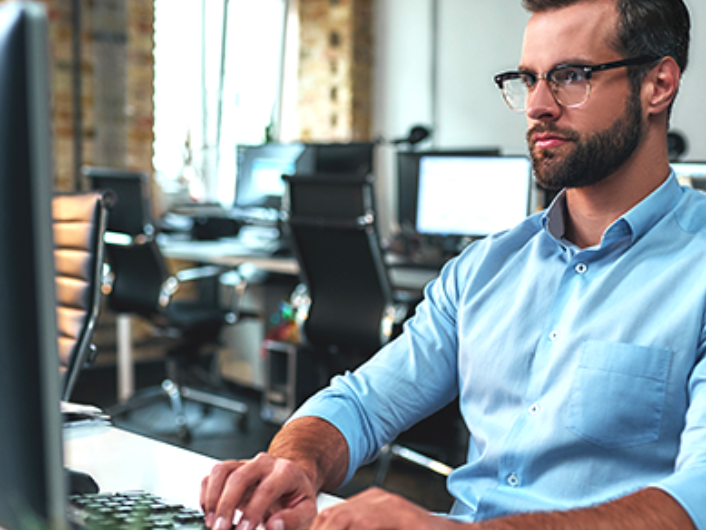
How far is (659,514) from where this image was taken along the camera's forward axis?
2.75 ft

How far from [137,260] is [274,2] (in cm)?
332

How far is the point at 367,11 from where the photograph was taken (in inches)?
263

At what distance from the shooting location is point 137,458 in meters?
1.19

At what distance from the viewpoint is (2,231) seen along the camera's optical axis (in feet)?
1.92

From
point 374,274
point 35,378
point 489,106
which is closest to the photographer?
point 35,378

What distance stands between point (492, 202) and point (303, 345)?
995 mm

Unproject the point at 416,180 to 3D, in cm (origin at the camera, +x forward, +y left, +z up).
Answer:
(427, -30, 39)

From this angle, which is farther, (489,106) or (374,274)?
(489,106)

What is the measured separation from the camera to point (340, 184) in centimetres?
313

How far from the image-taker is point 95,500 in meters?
0.94

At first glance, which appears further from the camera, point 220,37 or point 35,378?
point 220,37

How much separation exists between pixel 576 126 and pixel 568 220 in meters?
0.15

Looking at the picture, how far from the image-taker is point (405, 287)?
394 cm

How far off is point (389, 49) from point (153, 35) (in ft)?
6.08

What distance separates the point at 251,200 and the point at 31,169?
4.34 m

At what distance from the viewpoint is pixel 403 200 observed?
172 inches

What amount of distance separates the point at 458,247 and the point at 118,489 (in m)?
3.21

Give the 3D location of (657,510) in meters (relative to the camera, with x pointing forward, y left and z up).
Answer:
(0.84, -0.29, -0.23)

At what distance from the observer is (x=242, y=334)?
4855mm

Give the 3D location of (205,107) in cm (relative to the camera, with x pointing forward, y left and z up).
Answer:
(647, 102, 109)

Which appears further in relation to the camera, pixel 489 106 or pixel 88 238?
pixel 489 106

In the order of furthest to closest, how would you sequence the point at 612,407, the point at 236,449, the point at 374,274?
the point at 236,449 → the point at 374,274 → the point at 612,407
